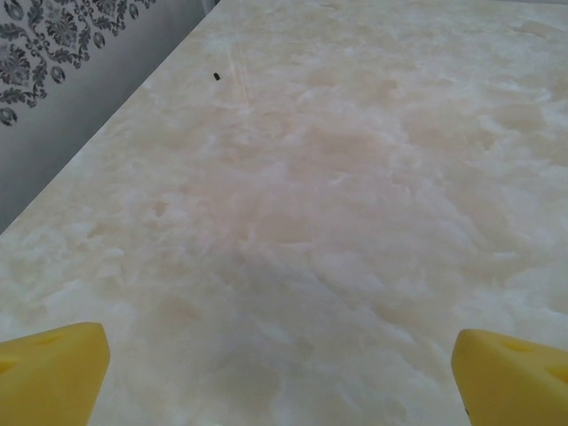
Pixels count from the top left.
Input: Tell me the distance from the viewpoint to pixel (287, 42). Roughly is fine. Tell me briefly.
Output: The camera sees pixel (287, 42) at a depth of 38 centimetres.
Input: Tell me the distance from the viewpoint to pixel (151, 373). Roughly is fine. Tell me briefly.
Output: The camera sees pixel (151, 373) at a depth of 20 centimetres.
Input: Tell me the distance from the viewpoint to pixel (68, 251). Roughly is fine. Tell me briefly.
Output: The camera sees pixel (68, 251) at a depth of 25 centimetres.
Input: Tell me the distance from the viewpoint to pixel (373, 138). Roughly is fine. Tell me briefly.
Output: The camera sees pixel (373, 138) at a depth of 28 centimetres.
